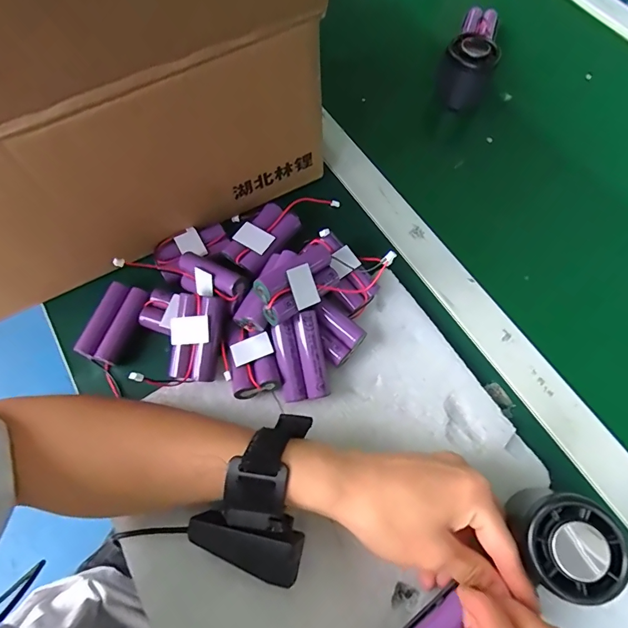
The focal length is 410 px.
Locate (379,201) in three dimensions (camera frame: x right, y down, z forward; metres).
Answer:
(0.065, -0.113, 0.414)

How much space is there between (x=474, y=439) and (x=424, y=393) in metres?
0.048

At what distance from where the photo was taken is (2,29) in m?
0.210

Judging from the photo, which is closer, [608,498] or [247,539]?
[247,539]

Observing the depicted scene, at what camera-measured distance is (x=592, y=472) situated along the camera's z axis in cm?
31.4

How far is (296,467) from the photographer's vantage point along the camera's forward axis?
23.8 cm

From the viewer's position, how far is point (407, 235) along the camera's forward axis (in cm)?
39.7

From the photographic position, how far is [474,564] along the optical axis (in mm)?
238

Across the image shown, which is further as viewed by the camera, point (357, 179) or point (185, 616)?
point (357, 179)

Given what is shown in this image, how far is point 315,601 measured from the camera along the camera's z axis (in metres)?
0.269

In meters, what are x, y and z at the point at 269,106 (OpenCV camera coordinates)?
(-0.033, -0.155, 0.309)

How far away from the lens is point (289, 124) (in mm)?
333

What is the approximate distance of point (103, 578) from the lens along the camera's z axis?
41.8 centimetres

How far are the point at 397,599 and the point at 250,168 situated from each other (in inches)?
13.40

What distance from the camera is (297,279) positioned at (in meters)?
0.299

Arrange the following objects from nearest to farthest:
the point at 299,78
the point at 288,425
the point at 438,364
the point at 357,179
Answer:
the point at 288,425
the point at 299,78
the point at 438,364
the point at 357,179

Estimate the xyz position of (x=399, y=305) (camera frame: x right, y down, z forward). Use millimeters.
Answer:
(74, -7, 354)

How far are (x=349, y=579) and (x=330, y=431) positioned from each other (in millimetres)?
96

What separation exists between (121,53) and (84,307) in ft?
0.727

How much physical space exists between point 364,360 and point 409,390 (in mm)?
41

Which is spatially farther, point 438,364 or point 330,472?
point 438,364

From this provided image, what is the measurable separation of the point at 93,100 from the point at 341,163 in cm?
24.9

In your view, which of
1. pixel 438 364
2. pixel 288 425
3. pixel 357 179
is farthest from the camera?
pixel 357 179
